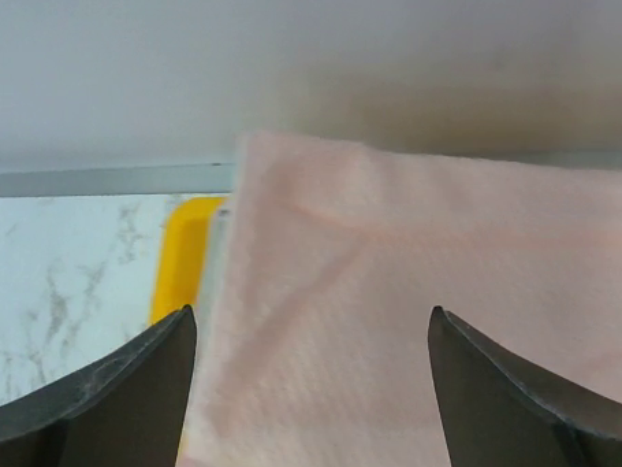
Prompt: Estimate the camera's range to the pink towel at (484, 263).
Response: 0.212 m.

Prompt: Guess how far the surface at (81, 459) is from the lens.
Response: 0.078 m.

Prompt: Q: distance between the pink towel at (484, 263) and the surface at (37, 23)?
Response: 0.205 m.

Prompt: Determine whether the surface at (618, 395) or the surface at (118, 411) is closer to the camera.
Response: The surface at (118, 411).

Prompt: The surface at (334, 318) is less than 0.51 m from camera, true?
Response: Yes.

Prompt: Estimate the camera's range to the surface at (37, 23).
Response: 0.220 m.

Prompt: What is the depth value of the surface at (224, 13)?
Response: 0.202 m.

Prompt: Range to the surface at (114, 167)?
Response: 0.384 m.

